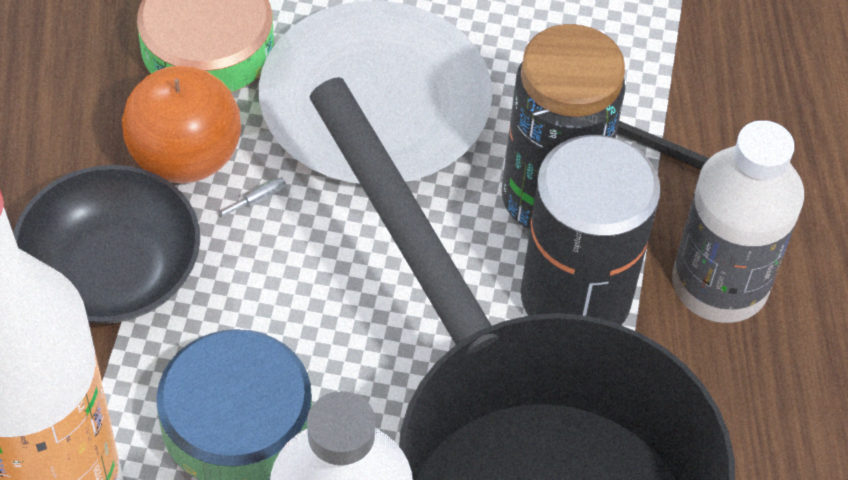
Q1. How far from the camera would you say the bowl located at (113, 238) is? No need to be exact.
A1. Roughly 1084 millimetres from the viewpoint.

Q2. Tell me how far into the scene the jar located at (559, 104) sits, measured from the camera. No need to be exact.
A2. 995 millimetres.

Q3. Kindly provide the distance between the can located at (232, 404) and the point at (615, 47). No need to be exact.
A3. Best guess: 289 millimetres.

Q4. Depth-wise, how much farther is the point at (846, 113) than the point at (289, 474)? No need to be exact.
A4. 334 millimetres behind.

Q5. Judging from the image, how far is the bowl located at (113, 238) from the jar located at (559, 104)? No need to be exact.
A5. 284 millimetres

